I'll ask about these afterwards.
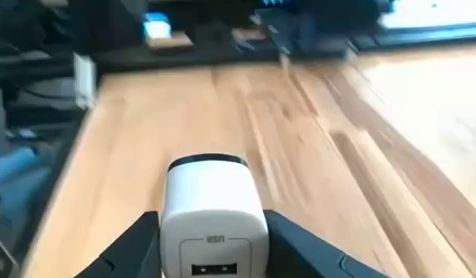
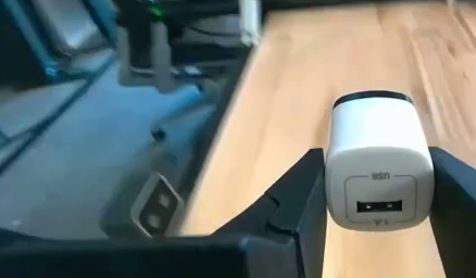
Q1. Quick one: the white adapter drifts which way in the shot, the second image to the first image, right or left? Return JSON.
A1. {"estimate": "left"}

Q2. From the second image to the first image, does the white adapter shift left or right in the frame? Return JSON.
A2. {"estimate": "left"}

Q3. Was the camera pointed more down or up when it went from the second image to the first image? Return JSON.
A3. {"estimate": "up"}

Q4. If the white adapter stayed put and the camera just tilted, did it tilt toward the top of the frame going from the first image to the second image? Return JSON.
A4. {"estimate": "no"}

